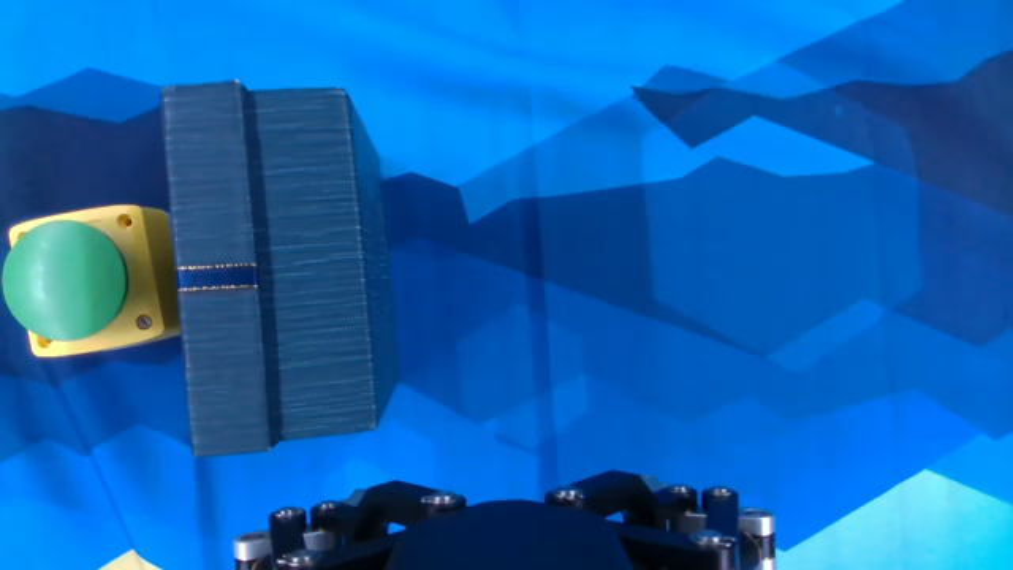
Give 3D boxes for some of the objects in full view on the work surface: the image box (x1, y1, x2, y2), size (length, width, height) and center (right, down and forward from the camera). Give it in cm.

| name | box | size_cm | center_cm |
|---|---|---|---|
| dark blue box | [163, 82, 397, 456] | [14.7, 7.5, 15.1] | [-9.7, -0.9, 36.8] |

